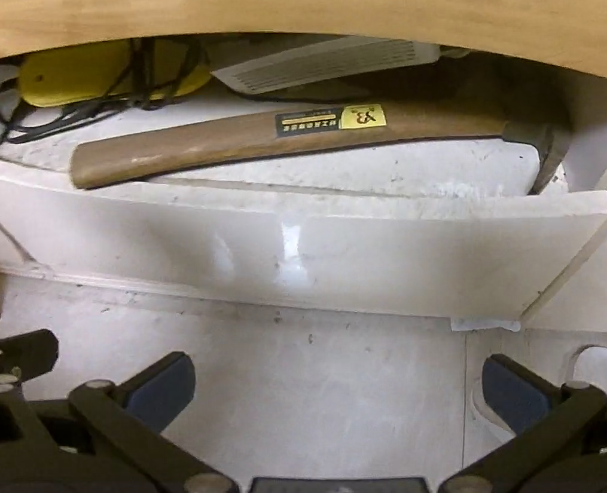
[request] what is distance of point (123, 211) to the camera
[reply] The camera is 0.277 meters from point (123, 211).
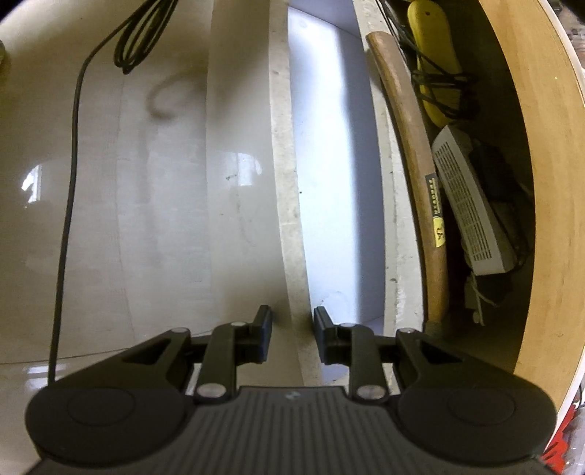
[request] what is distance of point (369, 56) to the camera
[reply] The camera is 0.193 meters from point (369, 56).
